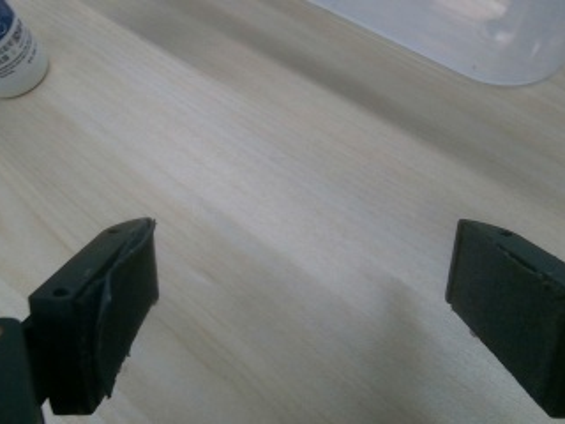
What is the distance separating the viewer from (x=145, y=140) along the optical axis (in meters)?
0.146

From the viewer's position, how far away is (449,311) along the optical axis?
12.3 centimetres

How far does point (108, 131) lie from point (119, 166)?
1.7 centimetres

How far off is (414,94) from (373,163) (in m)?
0.035

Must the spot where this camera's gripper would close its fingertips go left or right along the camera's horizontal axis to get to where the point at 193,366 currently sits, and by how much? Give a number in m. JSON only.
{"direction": "left", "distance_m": 0.032}

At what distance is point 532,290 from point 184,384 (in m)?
0.096

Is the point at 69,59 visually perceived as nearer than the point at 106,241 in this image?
No

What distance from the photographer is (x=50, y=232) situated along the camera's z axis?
0.437 feet

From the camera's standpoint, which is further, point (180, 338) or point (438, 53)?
point (438, 53)

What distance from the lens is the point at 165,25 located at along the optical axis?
0.546ft

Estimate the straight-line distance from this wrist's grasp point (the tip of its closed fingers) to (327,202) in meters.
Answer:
0.029

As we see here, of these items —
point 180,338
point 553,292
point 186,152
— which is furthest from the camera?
point 186,152

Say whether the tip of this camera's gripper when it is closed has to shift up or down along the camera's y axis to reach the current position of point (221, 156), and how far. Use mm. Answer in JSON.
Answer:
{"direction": "up", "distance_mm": 29}

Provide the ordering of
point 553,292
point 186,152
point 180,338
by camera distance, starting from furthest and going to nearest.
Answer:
1. point 186,152
2. point 180,338
3. point 553,292

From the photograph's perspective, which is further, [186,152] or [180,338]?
[186,152]

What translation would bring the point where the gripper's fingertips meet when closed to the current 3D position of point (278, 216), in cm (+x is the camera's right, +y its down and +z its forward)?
(-0.5, -0.7, 2.2)

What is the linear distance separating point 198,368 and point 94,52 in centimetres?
13.8

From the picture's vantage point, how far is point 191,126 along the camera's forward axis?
5.83 inches

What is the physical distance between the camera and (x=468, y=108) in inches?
5.88

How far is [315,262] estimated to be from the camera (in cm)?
12.9

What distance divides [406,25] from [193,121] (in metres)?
0.098

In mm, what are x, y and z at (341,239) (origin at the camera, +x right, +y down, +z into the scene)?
(20, 9, 132)

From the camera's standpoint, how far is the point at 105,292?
2.61 inches

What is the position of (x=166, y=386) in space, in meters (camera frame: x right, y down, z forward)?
(-0.036, 0.054, 0.116)

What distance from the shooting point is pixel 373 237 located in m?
0.132

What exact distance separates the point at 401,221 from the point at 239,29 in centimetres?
10.6

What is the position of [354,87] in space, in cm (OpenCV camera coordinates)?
(2.8, -4.9, 15.3)
